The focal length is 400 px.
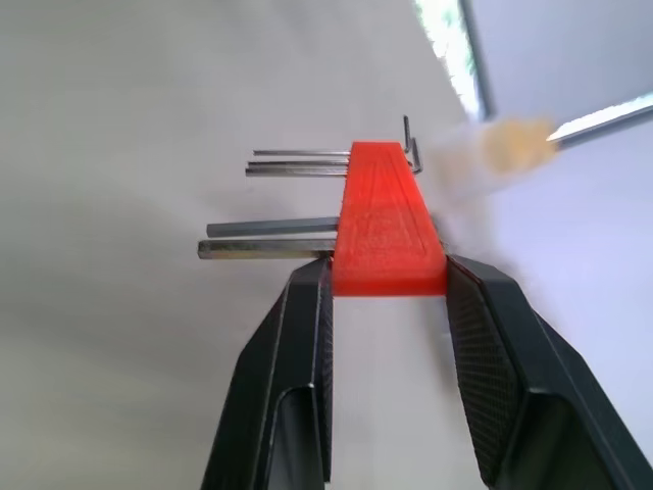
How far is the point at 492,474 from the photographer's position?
6.7 cm

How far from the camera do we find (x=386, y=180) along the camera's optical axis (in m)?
0.12

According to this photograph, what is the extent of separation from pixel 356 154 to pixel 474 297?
0.08 m

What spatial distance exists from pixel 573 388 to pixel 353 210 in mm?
68

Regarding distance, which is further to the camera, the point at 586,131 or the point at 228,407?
the point at 586,131

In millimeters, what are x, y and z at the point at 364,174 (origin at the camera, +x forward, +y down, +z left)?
(127, -23, -13)

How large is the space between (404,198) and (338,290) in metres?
0.04

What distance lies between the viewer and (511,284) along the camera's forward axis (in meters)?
0.07

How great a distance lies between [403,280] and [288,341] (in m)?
0.04

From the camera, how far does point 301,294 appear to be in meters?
0.07

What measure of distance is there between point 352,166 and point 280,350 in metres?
0.08

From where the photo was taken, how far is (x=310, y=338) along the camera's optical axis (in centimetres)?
6.7

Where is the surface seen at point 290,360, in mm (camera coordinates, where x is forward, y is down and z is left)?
(64, 18, 5)

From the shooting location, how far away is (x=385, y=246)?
0.10 meters

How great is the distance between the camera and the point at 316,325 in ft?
0.23

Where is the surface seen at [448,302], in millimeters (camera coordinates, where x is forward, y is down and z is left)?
(92, 13, -29)

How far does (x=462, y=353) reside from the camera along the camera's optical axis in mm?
81

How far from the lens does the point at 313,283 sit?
0.260ft
